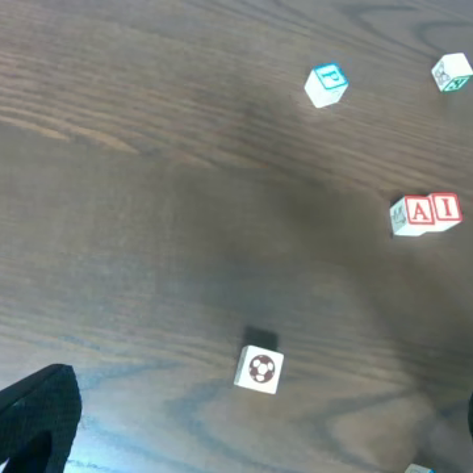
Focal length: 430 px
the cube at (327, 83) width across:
4.1 centimeters
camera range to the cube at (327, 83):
43.4 centimeters
